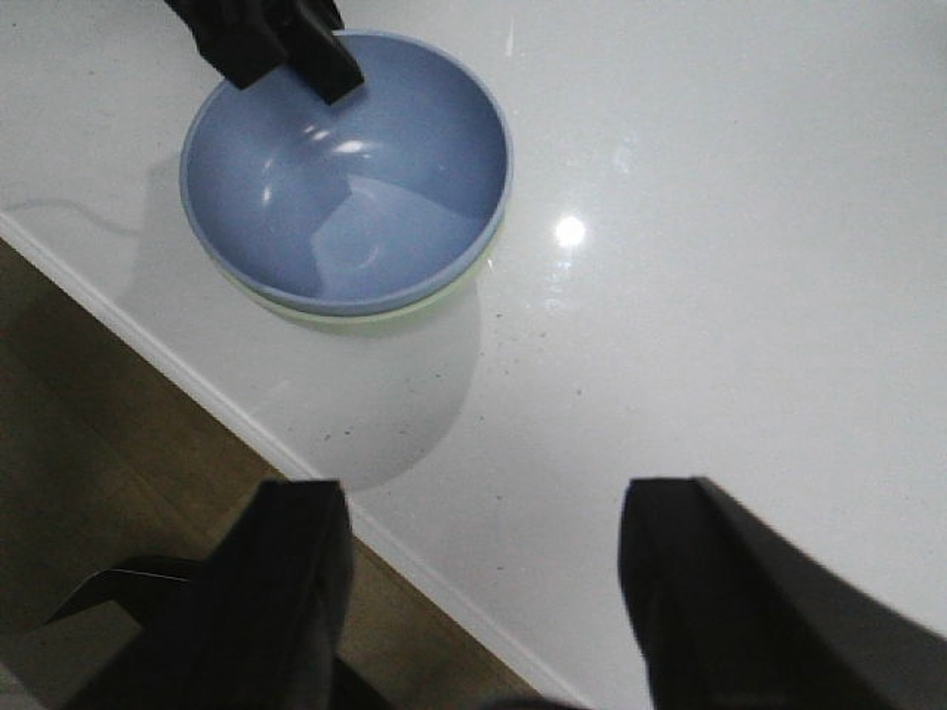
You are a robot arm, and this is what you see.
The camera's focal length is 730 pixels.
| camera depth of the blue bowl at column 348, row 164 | 14.1 in |
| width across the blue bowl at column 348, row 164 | 5.2 in |
